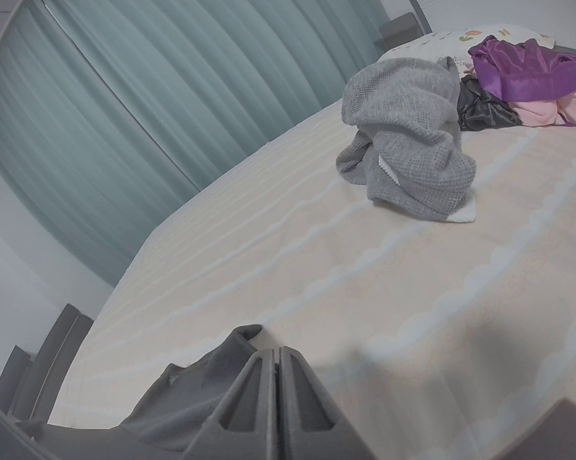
- What is the distance between the camera and the spot at column 428, row 173?
Options: 4cm | 28cm | 7cm | 14cm
- 14cm
- What's the camera's distance to the spot at column 335, row 312?
Options: 38cm | 25cm | 16cm
- 16cm
- In this picture, how far from the camera is the spot at column 299, row 107?
Options: 543cm | 121cm | 256cm
- 121cm
- Work out how far the spot at column 130, row 336 is from the camera's viewpoint.
Options: 91cm | 19cm | 54cm | 32cm
- 32cm
- Okay, the spot at column 94, row 154 versus the spot at column 238, row 173: which one's closer to the camera?
Options: the spot at column 94, row 154 | the spot at column 238, row 173
- the spot at column 238, row 173
